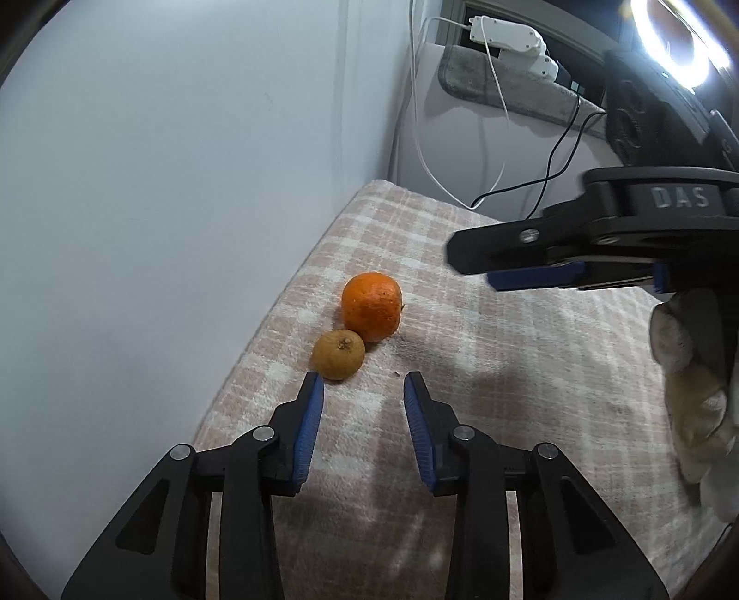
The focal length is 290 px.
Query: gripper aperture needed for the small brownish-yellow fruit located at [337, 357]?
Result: roughly 2.6 cm
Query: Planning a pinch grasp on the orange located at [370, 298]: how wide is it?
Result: 3.1 cm
